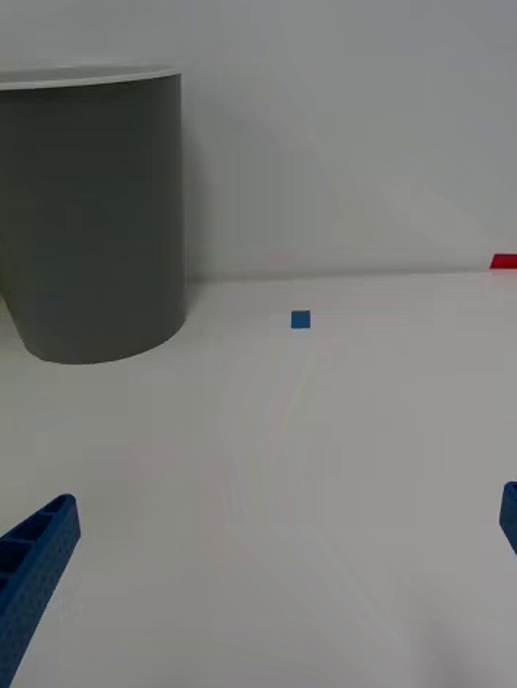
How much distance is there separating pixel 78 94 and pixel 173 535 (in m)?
0.293

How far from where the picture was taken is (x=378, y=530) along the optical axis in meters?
0.332

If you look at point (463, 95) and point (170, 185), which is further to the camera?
point (463, 95)

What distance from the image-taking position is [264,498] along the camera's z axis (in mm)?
361

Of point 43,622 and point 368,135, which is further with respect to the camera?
point 368,135

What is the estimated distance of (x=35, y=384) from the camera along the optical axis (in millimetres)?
494

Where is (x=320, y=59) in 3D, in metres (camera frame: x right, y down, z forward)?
(0.060, -0.276, 0.551)

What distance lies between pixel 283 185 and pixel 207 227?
0.314ft

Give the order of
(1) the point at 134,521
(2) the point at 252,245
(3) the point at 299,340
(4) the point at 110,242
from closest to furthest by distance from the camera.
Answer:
1. (1) the point at 134,521
2. (4) the point at 110,242
3. (3) the point at 299,340
4. (2) the point at 252,245

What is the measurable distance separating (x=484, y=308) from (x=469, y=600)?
36.3cm

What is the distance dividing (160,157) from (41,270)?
0.427 ft

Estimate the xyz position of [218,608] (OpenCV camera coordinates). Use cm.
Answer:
(-2.0, 13.5, 29.4)

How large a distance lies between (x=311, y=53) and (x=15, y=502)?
0.467 m

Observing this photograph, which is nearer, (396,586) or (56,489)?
(396,586)

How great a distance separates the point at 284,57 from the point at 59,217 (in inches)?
10.84

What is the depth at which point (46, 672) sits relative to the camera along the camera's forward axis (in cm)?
27.0

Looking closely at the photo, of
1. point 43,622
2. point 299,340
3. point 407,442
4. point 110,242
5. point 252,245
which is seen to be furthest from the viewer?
point 252,245

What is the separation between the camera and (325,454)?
395 millimetres

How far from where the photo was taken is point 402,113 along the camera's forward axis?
0.577 metres

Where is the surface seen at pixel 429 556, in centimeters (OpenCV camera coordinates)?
(9.5, 11.8, 31.4)

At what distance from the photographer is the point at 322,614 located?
287 mm

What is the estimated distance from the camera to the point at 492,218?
2.090 feet

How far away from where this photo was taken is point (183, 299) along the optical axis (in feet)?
1.871
